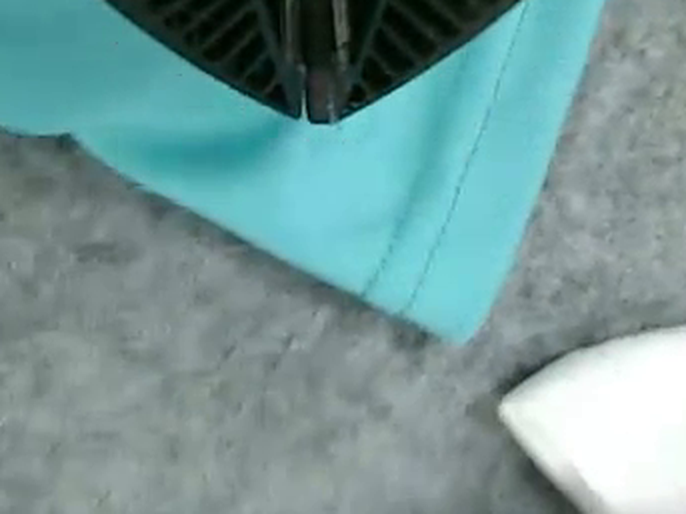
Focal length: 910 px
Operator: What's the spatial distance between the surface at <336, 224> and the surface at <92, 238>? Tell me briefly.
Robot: Around 1.7 inches.
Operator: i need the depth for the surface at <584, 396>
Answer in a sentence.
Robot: The camera is 5.7 inches from the surface at <584, 396>.
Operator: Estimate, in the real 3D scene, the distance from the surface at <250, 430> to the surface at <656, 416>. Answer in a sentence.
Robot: The distance is about 2.6 inches.
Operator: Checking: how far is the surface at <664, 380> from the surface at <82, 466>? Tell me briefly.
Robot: approx 3.8 inches
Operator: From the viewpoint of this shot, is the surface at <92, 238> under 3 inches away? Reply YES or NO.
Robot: NO
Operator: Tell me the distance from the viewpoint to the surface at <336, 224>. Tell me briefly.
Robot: 5.8 inches or so.
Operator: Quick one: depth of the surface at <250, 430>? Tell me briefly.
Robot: 6.1 inches, roughly.
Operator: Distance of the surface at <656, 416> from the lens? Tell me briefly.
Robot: Around 5.8 inches.
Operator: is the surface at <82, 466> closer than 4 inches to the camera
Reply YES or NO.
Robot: NO
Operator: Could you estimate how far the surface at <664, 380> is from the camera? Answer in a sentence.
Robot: Its depth is about 5.8 inches.
